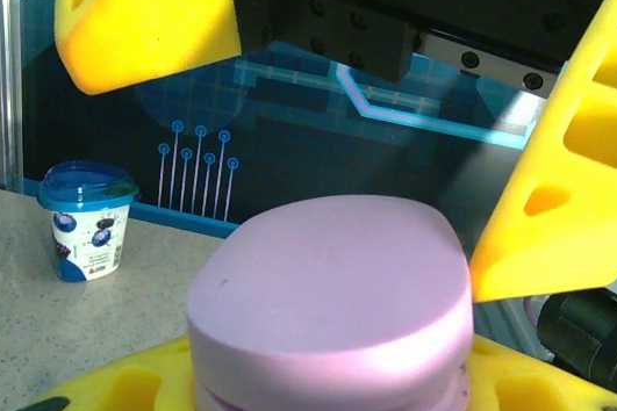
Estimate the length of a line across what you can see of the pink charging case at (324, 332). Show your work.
True span ≈ 4.0 cm
Opposite edges: (188, 332), (472, 332)
Apparent span = 472 - 188 = 284 px
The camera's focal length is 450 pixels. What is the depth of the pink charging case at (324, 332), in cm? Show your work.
Distance from the camera = focal length · true span / apparent span = 450 · 4.0 / 284 = 6.3 cm
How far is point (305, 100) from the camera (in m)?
0.653
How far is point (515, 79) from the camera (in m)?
0.137
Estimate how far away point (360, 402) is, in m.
0.055
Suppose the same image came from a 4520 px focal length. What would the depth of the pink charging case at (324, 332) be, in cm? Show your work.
Distance from the camera = focal length · true span / apparent span = 4520 · 4.0 / 284 = 63.7 cm
